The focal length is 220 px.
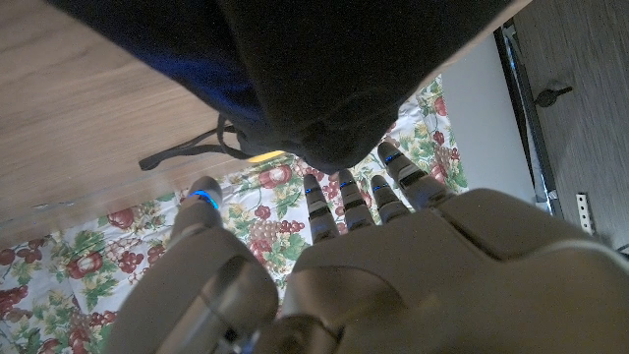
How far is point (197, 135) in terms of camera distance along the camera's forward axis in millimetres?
265

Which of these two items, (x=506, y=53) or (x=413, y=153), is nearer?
(x=413, y=153)

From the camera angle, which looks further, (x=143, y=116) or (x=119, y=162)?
(x=119, y=162)

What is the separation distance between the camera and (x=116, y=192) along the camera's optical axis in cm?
39.9

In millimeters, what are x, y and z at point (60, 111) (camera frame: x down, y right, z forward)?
(-47, -172, 146)

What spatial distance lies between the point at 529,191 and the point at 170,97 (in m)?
1.99

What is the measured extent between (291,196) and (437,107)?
51.2 cm

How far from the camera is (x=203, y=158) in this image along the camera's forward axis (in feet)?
1.25

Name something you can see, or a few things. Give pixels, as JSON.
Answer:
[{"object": "dark cloth", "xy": [324, 69]}]

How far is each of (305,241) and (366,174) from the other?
26.4 cm

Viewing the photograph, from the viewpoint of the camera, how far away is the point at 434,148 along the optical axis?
66.2 cm

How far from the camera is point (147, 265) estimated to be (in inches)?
25.38

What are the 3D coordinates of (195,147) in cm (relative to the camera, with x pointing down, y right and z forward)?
(-5.0, -16.5, 29.8)

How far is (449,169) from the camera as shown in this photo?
0.67 metres

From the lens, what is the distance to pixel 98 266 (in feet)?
2.02

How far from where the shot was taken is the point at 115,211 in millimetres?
607

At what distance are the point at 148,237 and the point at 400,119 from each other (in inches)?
31.98

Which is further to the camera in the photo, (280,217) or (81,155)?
(280,217)
